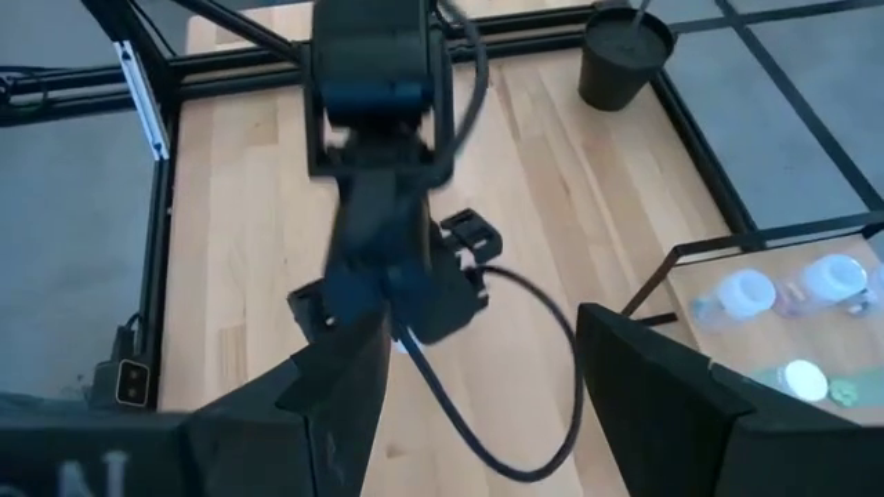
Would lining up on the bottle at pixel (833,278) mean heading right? Yes
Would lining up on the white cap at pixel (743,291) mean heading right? Yes
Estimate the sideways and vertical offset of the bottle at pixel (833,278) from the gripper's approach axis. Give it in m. 0.282 m to the right and 0.083 m down
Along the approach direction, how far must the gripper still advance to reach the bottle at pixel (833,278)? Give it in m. About 0.204 m
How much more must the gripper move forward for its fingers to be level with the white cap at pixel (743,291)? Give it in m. About 0.195 m
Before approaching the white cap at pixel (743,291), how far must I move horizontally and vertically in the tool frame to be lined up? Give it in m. 0.211 m to the right and 0.090 m down
